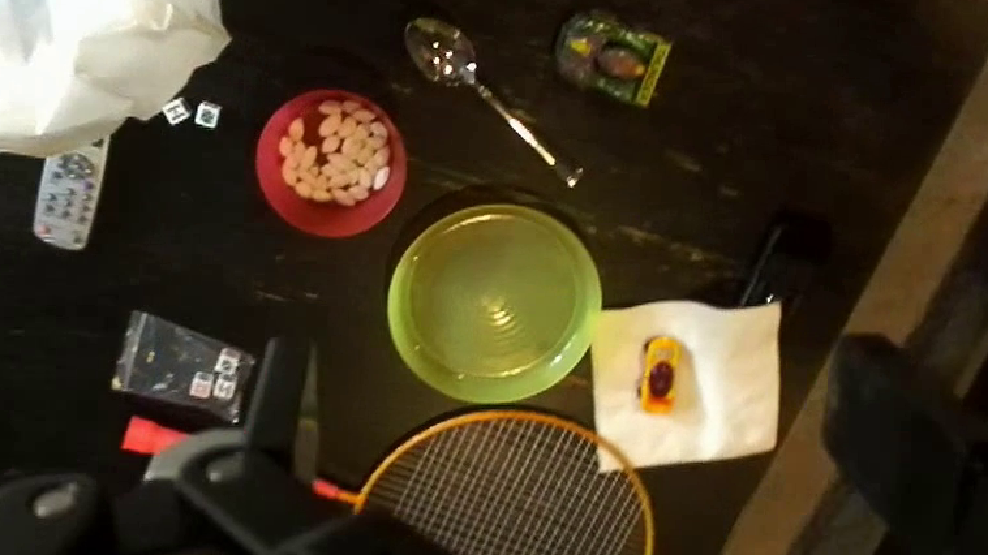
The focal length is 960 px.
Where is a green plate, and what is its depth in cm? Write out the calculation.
Position in the image: (497, 297)
Endpoints: (387, 304), (600, 304)
Span in pixels = 600 − 387 = 213 px
True span ≈ 18.7 cm
Depth = focal length × true span / span in pixels = 960 × 18.7 / 213 = 84.3 cm
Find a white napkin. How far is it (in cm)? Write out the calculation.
Position in the image: (717, 425)
Endpoints: (593, 384), (778, 384)
Span in pixels = 778 − 593 = 185 px
True span ≈ 16.7 cm
Depth = focal length × true span / span in pixels = 960 × 16.7 / 185 = 86.7 cm
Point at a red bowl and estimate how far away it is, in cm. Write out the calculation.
Position in the image: (322, 219)
Endpoints: (256, 164), (406, 164)
Span in pixels = 406 − 256 = 150 px
True span ≈ 12.6 cm
Depth = focal length × true span / span in pixels = 960 × 12.6 / 150 = 80.6 cm
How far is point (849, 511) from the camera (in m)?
1.322
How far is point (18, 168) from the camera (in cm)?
82.0
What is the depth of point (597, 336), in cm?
85.9
